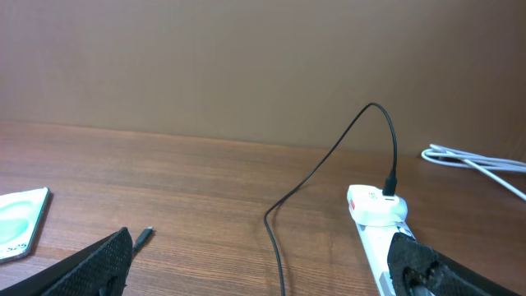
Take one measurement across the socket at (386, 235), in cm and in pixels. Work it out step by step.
Actual size: about 6.3 cm
Edge pixels: (362, 244), (409, 227)
Apparent size = sqrt((409 - 362)^2 + (244 - 227)^2) = 50 px
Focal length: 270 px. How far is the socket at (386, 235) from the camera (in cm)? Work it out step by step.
Depth = focal length * actual size / apparent size = 270 * 6.3 / 50 = 34.0 cm
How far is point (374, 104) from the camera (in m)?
0.56
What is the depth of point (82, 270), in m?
0.07
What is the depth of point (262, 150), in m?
0.59
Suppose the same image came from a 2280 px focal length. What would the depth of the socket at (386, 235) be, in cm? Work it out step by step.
Depth = focal length * actual size / apparent size = 2280 * 6.3 / 50 = 287.3 cm
